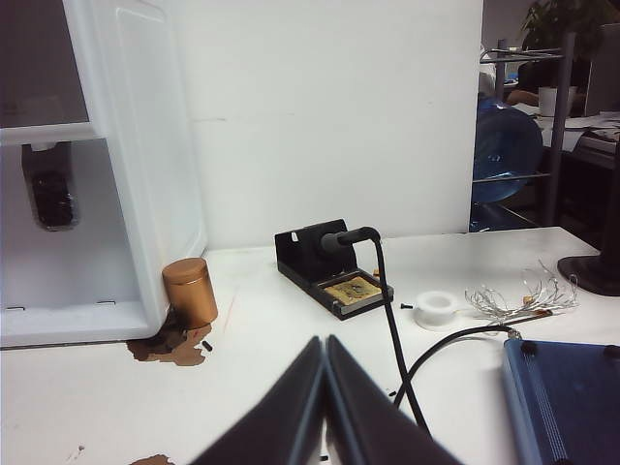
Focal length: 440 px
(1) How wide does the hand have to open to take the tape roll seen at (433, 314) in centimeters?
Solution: 4.0 centimeters
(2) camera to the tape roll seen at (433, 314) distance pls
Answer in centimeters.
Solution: 47.1 centimeters
